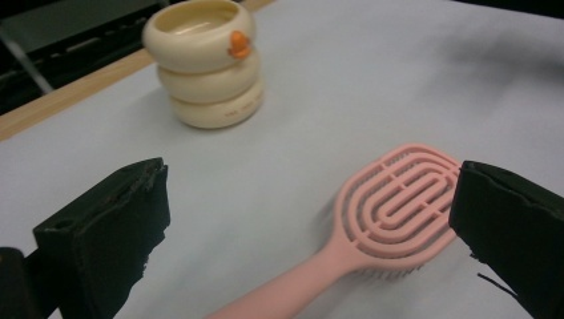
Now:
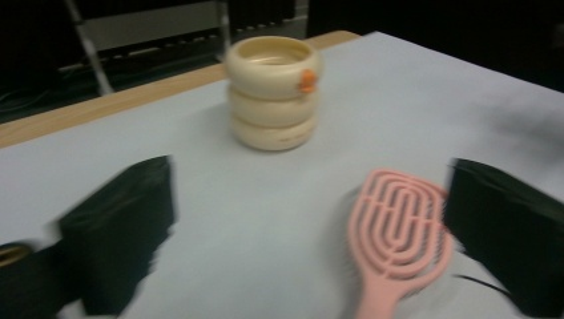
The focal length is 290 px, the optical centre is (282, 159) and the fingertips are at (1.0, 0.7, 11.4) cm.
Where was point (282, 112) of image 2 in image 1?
[222, 83]
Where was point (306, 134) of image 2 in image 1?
[254, 103]
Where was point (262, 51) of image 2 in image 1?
[186, 19]
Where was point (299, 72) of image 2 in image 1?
[228, 35]
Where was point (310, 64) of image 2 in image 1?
[238, 24]
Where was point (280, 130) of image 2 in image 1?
[224, 104]
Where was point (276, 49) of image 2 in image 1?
[202, 15]
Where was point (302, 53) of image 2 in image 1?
[230, 13]
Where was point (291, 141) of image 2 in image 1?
[240, 113]
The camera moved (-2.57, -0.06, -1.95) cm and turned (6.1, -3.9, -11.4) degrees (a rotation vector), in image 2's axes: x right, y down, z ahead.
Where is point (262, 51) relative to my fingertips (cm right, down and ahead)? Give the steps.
Match in image 1: (186, 19)
Lens distortion: small
Without the rotation = (186, 19) rotated by (-6.1, 3.9, 11.4) degrees = (236, 44)
Disparity in x = 236 − 262 = -26 px
Pixels from centre = 236 − 282 = -46 px
Depth = (focal length × move right − pixels from centre × move ahead) / disparity = (290 × (-2.57) − (-46) × (-1.95)) / (-26) = (-745.3 − 89.7) / (-26) = -835 / (-26) = 32.1 cm
Right of the camera ≈ -2.1 cm
Down from the camera ≈ -12.1 cm
Offset = (right, down, depth) − fingertips = (-2.1, -12.1, 32.1) − (1.0, 0.7, 11.4) = (-3.1, -12.8, 20.7) cm
Between the fingers? no
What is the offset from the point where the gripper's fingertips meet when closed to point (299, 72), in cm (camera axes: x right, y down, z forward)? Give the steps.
Match in image 1: (228, 35)
Lens distortion: small
Without the rotation = (228, 35) rotated by (-6.1, 3.9, 11.4) degrees = (271, 65)
Disparity in x = 271 − 299 = -28 px
Pixels from centre = 271 − 282 = -11 px
Depth = (focal length × move right − pixels from centre × move ahead) / disparity = (290 × (-2.57) − (-11) × (-1.95)) / (-28) = (-745.3 − 21.45) / (-28) = -766.75 / (-28) = 27.4 cm
Right of the camera = (x − centre x) × depth / focal length = (299 − 282) × 27.4 / 290 = 1.6 cm
Down from the camera = (y − centre y) × depth / focal length = (72 − 159) × 27.4 / 290 = -8.2 cm
Offset = (right, down, depth) − fingertips = (1.6, -8.2, 27.4) − (1.0, 0.7, 11.4) = (0.6, -8.9, 16.0) cm
Between the fingers? no
